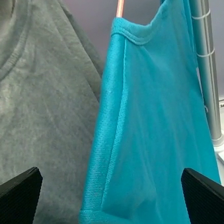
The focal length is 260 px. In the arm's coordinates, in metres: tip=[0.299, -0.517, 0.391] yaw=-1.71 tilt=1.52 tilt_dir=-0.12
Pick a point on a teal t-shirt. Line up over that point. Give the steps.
Teal t-shirt: pixel (146, 147)
Going straight down, the gripper lands at: (111, 174)
Error right in the picture ≈ 0.012 m
Error up in the picture ≈ 0.046 m
Picture right, in the arm's axes = (cos(yaw), sin(yaw)) = (cos(-1.71), sin(-1.71)) = (-0.139, -0.990)
Picture up, in the arm's axes = (-sin(yaw), cos(yaw)) = (0.990, -0.139)
Move = error right × picture right + error up × picture up = 0.012 × (-0.139, -0.990) + 0.046 × (0.990, -0.139) = (0.044, -0.018) m
Goal = tip + move = (0.299, -0.517) + (0.044, -0.018) = (0.343, -0.535) m
Length of the move = √(0.044² + (-0.018)²) = 0.048 m
Lined up before moving (within 0.02 m)? 0.048 ≥ 0.02, so no
